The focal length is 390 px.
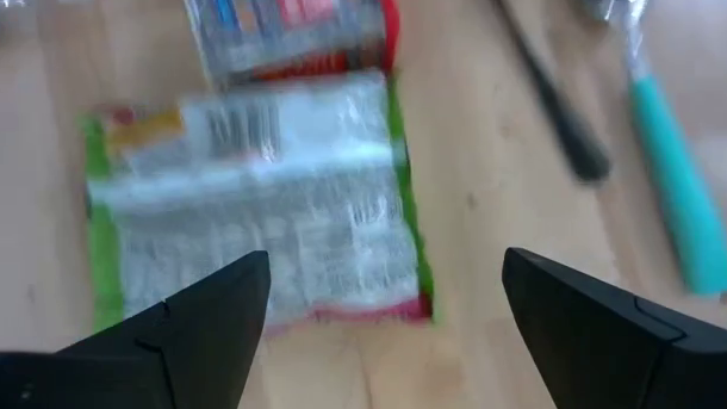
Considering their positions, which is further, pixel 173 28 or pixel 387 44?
pixel 173 28

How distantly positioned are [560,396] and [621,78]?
0.610ft

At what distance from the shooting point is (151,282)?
0.489ft

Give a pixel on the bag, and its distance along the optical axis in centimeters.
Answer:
[260,208], 14.1 centimeters

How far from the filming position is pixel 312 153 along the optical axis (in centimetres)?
14.6

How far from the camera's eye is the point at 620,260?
191 millimetres

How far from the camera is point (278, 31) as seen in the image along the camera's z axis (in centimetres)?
15.4

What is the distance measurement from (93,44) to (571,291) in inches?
9.36

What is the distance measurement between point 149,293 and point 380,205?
9.7cm

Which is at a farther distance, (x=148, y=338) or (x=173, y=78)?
(x=173, y=78)

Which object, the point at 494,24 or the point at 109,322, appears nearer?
the point at 109,322

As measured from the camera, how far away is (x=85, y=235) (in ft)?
0.601

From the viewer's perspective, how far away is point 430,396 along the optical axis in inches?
7.08

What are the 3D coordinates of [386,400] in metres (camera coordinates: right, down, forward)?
(0.011, 0.091, 0.179)

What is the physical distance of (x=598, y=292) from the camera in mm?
76

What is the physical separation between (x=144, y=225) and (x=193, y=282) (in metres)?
0.030

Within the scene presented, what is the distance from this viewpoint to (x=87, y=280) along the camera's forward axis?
180 millimetres

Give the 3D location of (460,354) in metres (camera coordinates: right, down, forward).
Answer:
(0.046, 0.071, 0.183)
